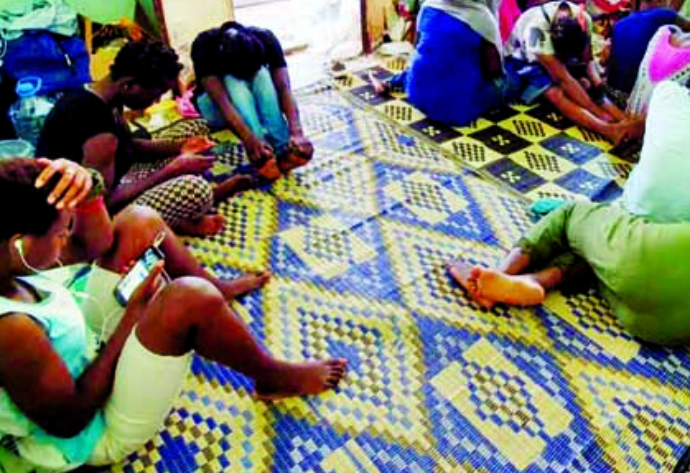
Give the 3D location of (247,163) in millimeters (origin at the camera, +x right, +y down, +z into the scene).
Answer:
(-383, -332, 2797)

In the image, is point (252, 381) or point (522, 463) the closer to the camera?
point (522, 463)

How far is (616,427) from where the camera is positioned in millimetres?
1576

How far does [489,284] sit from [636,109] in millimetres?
1491

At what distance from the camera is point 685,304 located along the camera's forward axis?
5.22 ft

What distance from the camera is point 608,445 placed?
1.54 m

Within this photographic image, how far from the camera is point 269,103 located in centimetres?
275

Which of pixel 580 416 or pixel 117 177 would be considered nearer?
pixel 580 416

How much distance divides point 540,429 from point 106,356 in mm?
1047

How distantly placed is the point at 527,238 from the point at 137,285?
3.70 ft

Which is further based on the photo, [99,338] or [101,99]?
[101,99]

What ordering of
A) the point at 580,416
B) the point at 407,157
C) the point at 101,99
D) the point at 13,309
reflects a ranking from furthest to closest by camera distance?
the point at 407,157 → the point at 101,99 → the point at 580,416 → the point at 13,309

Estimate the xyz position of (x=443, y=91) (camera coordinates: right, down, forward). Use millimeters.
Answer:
(500, -723, 2913)

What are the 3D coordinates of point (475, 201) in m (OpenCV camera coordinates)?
(0.56, -0.15, 2.48)

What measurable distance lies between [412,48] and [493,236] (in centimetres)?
200

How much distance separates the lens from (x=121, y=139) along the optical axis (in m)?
2.57

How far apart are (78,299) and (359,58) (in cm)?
259

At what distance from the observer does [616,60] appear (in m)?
2.98

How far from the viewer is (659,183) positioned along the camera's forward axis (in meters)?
1.91

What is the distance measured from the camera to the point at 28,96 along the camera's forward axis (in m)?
2.92

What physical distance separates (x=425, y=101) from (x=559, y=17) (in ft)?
2.80

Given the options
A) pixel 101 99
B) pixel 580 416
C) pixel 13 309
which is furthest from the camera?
pixel 101 99

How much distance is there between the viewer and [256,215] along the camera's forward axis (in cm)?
252
